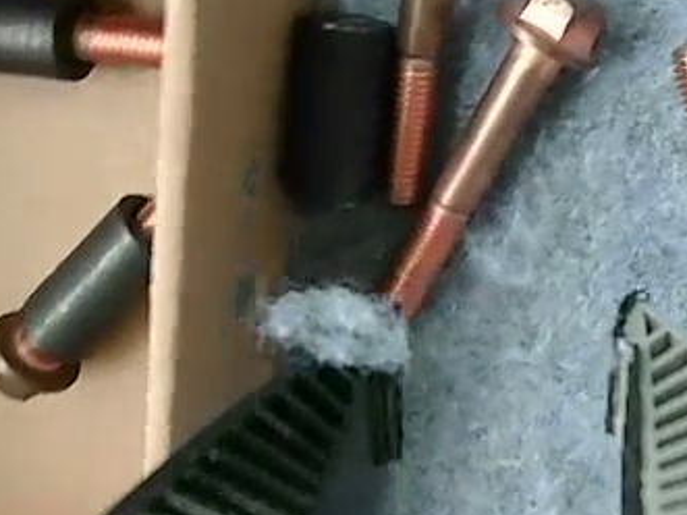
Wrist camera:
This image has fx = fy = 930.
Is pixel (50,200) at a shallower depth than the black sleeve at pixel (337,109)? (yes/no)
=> No
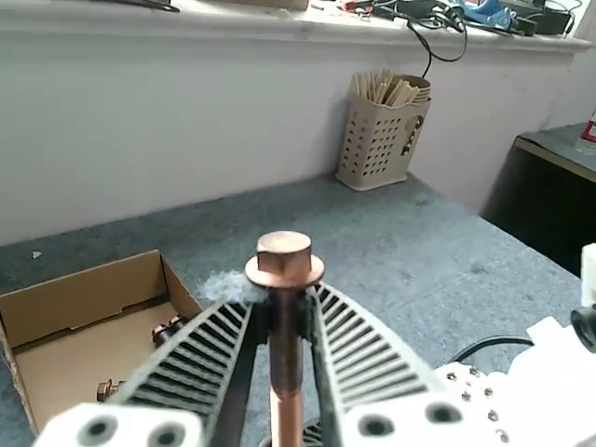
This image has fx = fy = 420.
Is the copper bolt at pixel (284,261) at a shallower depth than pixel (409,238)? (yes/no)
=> Yes
